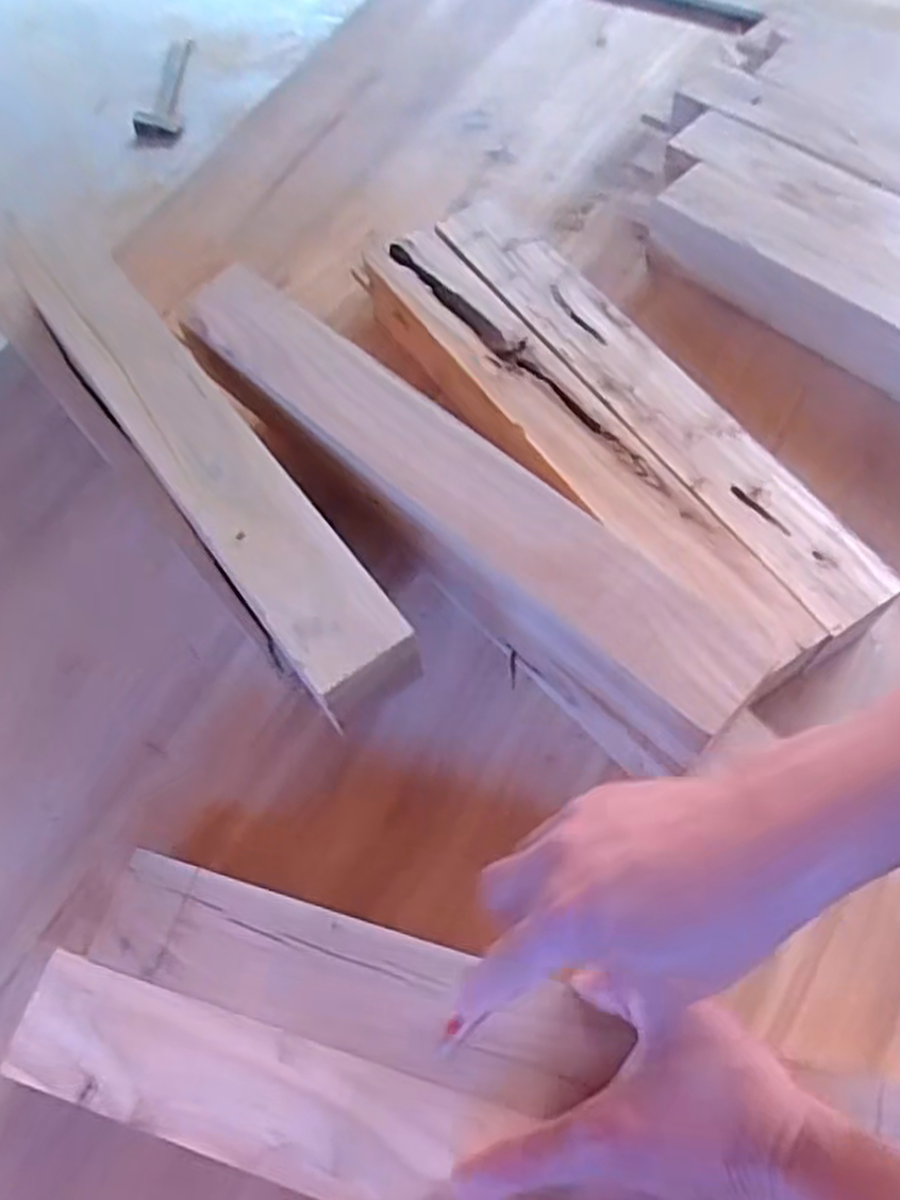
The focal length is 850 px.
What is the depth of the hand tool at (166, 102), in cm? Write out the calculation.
Opposite edges: (177, 41), (164, 147)
Real span across the view ≈ 19.4 cm
Span in pixels = √((177 - 164)² + (147 - 41)²) = 107 px
Depth = focal length · real span / span in pixels = 850 · 19.4 / 107 = 154.1 cm
